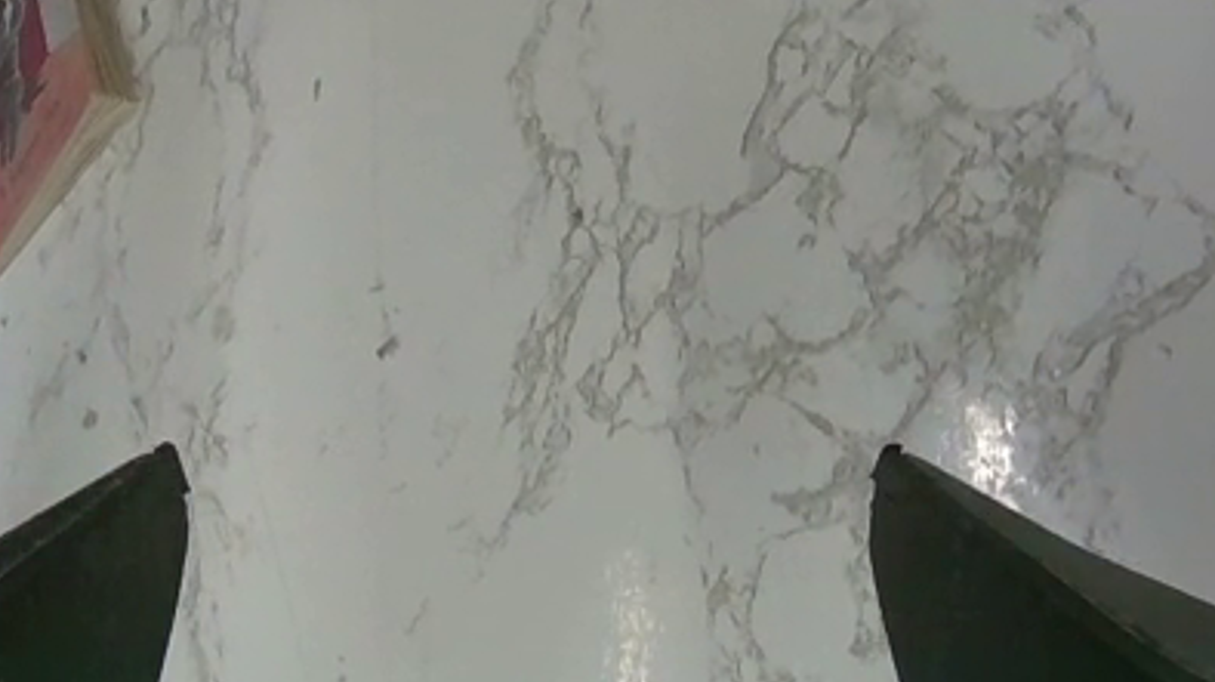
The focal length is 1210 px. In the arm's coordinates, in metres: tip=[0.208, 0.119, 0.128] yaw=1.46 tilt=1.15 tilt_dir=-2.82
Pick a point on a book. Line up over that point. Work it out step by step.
Book: pixel (35, 57)
Going straight down, the gripper lands at: (937, 468)
Offset right in the picture ≈ -0.362 m
Offset up in the picture ≈ 0.162 m
Picture right, in the arm's axes = (cos(yaw), sin(yaw)) = (cos(1.46), sin(1.46)) = (0.111, 0.994)
Picture up, in the arm's axes = (-sin(yaw), cos(yaw)) = (-0.994, 0.111)
Move = offset right × picture right + offset up × picture up = -0.362 × (0.111, 0.994) + 0.162 × (-0.994, 0.111) = (-0.201, -0.342) m
Goal = tip + move = (0.208, 0.119) + (-0.201, -0.342) = (0.007, -0.223) m
Distance to move = √((-0.201)² + (-0.342)²) = 0.397 m
Lined up before moving (within 0.02 m)? 0.397 ≥ 0.02, so no
